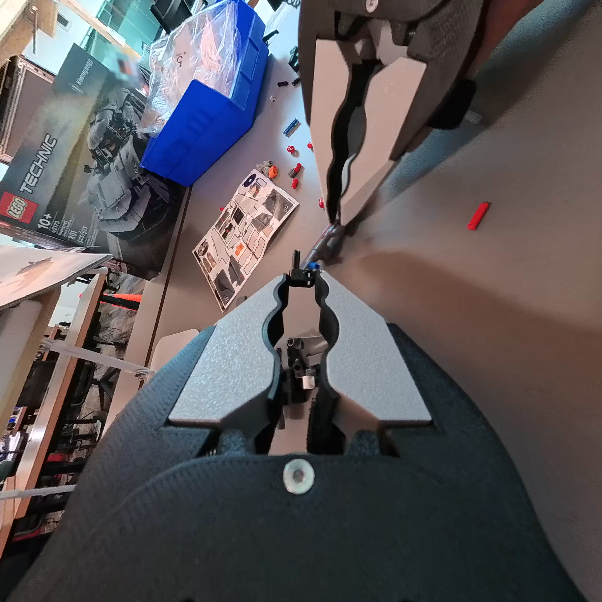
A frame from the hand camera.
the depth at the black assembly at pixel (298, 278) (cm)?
14.0 centimeters

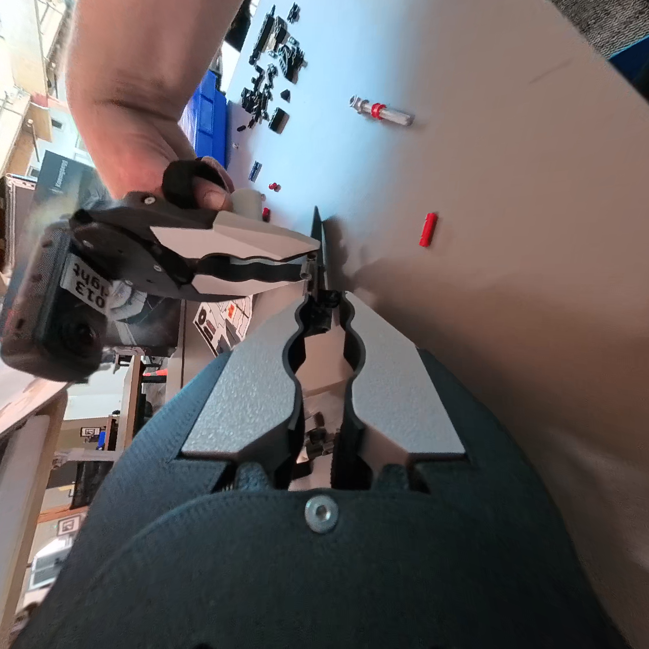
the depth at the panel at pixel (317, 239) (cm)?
18.8 centimeters

